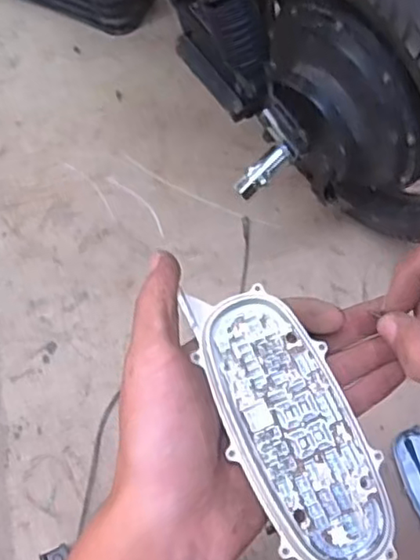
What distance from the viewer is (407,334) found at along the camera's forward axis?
0.248m

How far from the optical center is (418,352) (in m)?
0.241

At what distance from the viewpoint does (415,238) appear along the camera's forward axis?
735 millimetres

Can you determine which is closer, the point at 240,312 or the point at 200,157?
the point at 240,312

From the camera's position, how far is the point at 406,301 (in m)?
0.261

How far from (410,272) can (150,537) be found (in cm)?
15.0

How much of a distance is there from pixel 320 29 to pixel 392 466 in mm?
486

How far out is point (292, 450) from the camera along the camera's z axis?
25.3 centimetres

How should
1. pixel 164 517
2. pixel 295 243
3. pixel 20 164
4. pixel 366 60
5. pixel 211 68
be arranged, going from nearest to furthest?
pixel 164 517 < pixel 366 60 < pixel 211 68 < pixel 295 243 < pixel 20 164

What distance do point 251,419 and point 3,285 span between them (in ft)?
2.292

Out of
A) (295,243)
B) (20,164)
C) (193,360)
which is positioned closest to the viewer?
(193,360)

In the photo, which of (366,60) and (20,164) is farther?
(20,164)

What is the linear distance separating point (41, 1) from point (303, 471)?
1026 mm

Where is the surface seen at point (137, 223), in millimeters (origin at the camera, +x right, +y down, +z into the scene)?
(-100, -77, 907)

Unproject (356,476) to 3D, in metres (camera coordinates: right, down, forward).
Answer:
(0.060, 0.081, 0.248)

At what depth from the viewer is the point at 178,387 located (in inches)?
9.80

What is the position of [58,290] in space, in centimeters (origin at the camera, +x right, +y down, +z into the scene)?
(-20.4, 1.7, 87.8)

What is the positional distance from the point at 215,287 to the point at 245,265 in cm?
5.1

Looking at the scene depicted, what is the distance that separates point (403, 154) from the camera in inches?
25.79

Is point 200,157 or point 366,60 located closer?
point 366,60

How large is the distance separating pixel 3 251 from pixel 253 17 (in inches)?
19.19

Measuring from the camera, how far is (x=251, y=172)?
0.693m

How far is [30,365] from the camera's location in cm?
83.3
